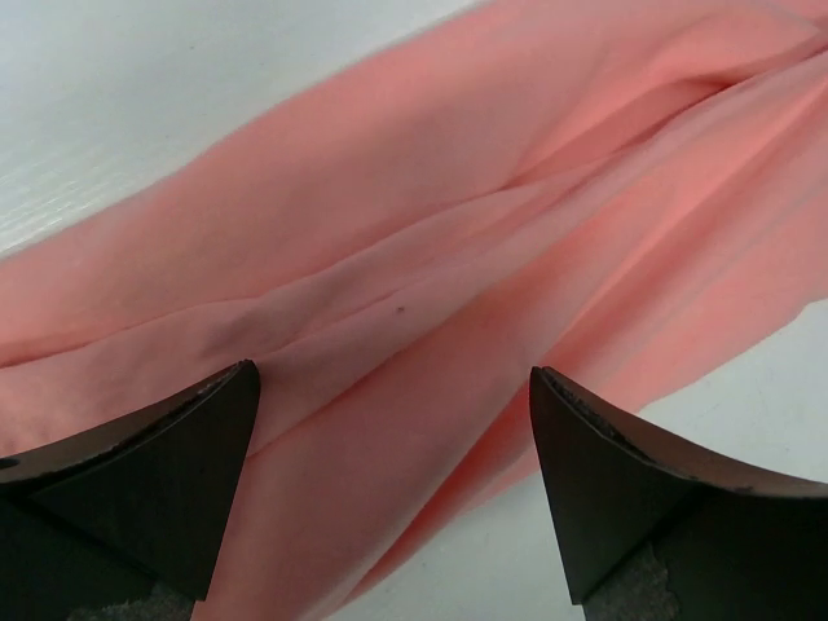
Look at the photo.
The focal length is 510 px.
**Does reaching the pink cloth at (576, 186) mean moving the hand left or right?**
right

**From the camera, how far is the pink cloth at (576, 186)? Report lengths in mm.**
180

